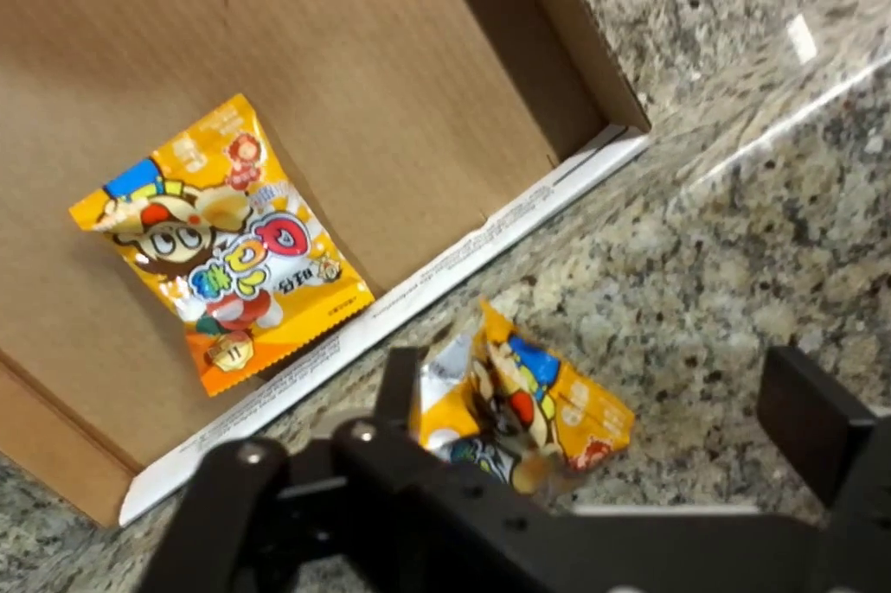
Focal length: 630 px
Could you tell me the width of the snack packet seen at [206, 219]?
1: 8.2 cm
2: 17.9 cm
1
